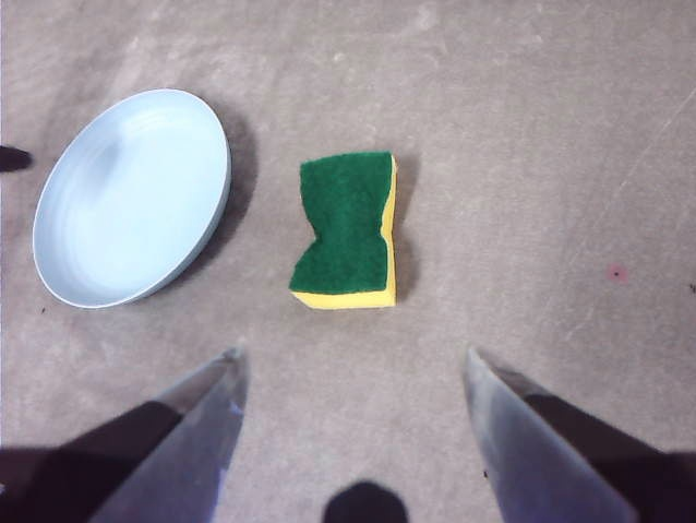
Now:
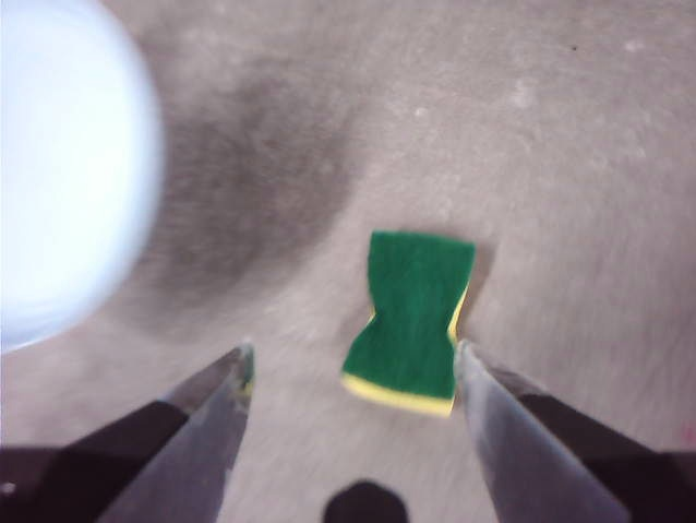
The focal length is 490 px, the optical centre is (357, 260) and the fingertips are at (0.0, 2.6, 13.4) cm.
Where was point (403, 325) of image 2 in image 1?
[335, 235]
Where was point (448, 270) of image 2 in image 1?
[370, 178]
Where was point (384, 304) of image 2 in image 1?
[319, 222]
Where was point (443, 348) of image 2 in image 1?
[375, 245]
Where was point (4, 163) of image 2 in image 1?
out of view
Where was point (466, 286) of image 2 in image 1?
[390, 190]
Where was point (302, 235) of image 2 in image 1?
[249, 190]
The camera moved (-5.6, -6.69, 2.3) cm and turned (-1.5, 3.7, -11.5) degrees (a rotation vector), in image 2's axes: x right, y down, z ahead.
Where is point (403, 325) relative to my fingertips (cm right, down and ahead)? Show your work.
Match in image 1: (335, 235)
Lens distortion: small
Corrected for the turn = (335, 235) rotated by (1.5, -3.7, 11.5) degrees = (310, 215)
Parallax in y = 215 - 325 = -110 px
Pixels from centre = 215 - 260 = -45 px
Depth = (focal length * move down - pixels from centre * move ahead) / parallax = (490 * (-6.69) - (-45) * 2.3) / (-110) = (-3278.1 - (-103.5)) / (-110) = -3174.6 / (-110) = 28.9 cm
Right of the camera = (x - centre x) * depth / focal length = (403 - 357) * 28.9 / 490 = 2.7 cm
Down from the camera = (y - centre y) * depth / focal length = (325 - 260) * 28.9 / 490 = 3.8 cm
Offset = (right, down, depth) - fingertips = (2.7, 3.8, 28.9) - (0.0, 2.6, 13.4) = (2.7, 1.2, 15.5) cm
Would closing now pinch that exact spot? no
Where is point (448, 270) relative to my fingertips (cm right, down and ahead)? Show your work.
Match in image 1: (370, 178)
Lens distortion: small
Corrected for the turn = (370, 178) rotated by (1.5, -3.7, 11.5) degrees = (356, 166)
Parallax in y = 166 - 270 = -104 px
Pixels from centre = 166 - 260 = -94 px
Depth = (focal length * move down - pixels from centre * move ahead) / parallax = (490 * (-6.69) - (-94) * 2.3) / (-104) = (-3278.1 - (-216.2)) / (-104) = -3061.9 / (-104) = 29.4 cm
Right of the camera = (x - centre x) * depth / focal length = (448 - 357) * 29.4 / 490 = 5.5 cm
Down from the camera = (y - centre y) * depth / focal length = (270 - 260) * 29.4 / 490 = 0.6 cm
Offset = (right, down, depth) - fingertips = (5.5, 0.6, 29.4) - (0.0, 2.6, 13.4) = (5.5, -2.0, 16.0) cm
Would closing now pinch that exact spot? no
